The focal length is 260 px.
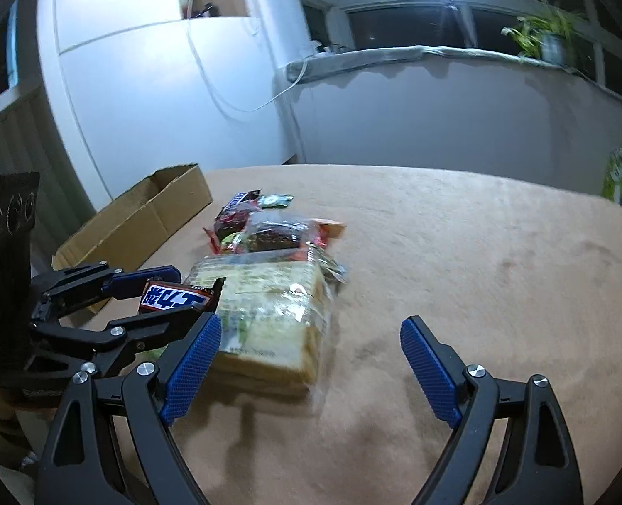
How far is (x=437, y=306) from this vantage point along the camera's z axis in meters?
0.156

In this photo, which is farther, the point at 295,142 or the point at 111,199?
the point at 295,142

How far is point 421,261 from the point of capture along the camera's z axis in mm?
190

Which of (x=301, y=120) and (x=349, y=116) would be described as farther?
(x=301, y=120)

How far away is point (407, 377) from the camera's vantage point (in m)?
0.124

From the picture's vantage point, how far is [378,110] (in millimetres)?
631

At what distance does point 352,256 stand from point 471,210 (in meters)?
0.138

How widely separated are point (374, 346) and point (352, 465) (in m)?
0.074

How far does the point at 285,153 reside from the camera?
813mm

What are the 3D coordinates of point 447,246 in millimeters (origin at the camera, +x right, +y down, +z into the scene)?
(116, -5, 195)

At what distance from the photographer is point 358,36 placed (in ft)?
3.395

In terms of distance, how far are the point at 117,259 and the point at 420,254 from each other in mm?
322

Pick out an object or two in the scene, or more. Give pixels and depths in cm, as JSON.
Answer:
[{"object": "cracker packet", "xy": [265, 314], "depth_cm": 13.1}]

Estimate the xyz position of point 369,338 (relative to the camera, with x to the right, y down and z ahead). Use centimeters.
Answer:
(3.6, 5.4, 15.0)

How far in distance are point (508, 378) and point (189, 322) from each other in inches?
7.22

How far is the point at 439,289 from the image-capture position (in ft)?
0.541

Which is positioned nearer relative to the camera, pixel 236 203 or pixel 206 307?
pixel 206 307

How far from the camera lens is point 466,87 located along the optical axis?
468mm
